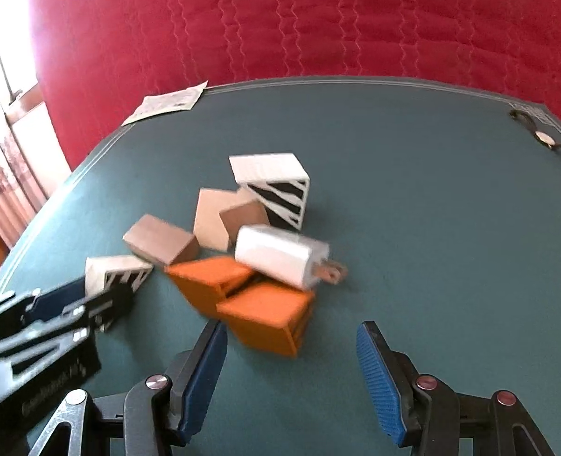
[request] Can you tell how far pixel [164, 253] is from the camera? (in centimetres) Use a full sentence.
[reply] The estimated depth of pixel [164, 253] from the camera is 17.6 cm.
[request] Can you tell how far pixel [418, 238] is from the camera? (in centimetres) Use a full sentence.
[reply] The estimated depth of pixel [418, 238] from the camera is 17.0 cm.
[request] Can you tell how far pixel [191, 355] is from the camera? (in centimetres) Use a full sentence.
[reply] The estimated depth of pixel [191, 355] from the camera is 8.6 cm.
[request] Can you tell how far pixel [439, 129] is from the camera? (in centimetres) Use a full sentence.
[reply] The estimated depth of pixel [439, 129] from the camera is 26.9 cm.
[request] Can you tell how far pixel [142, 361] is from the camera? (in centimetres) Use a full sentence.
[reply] The estimated depth of pixel [142, 361] from the camera is 13.8 cm.
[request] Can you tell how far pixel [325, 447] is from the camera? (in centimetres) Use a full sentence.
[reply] The estimated depth of pixel [325, 447] from the camera is 9.8 cm.
